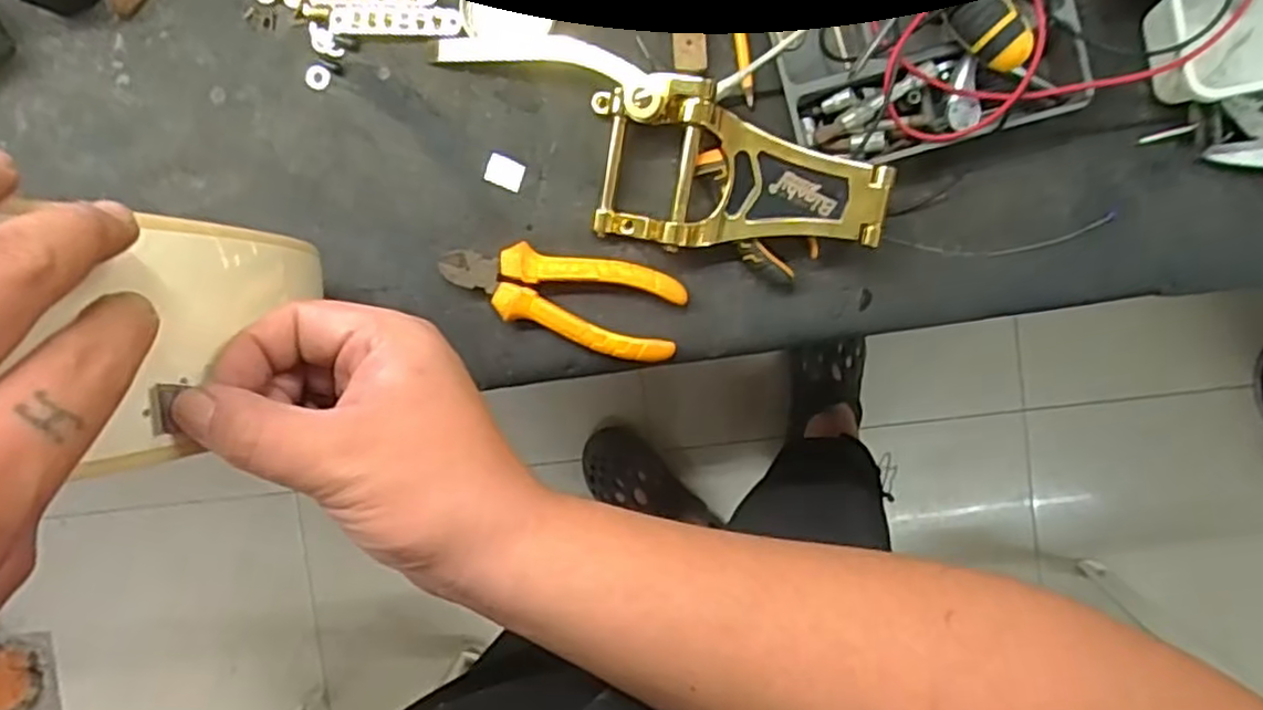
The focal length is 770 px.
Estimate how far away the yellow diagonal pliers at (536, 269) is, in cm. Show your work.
Edges: (452, 251), (686, 304)
Actual span parallel to the image plane: about 15.4 cm
Apparent span = sqrt((686 - 452)^2 + (304 - 251)^2) = 240 px
Depth = focal length * actual span / apparent span = 770 * 15.4 / 240 = 49.4 cm
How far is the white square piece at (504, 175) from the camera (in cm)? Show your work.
Edges: (486, 164), (523, 180)
Actual span parallel to the image plane: about 2.6 cm
Apparent span = sqrt((523 - 486)^2 + (180 - 164)^2) = 40 px
Depth = focal length * actual span / apparent span = 770 * 2.6 / 40 = 50.0 cm
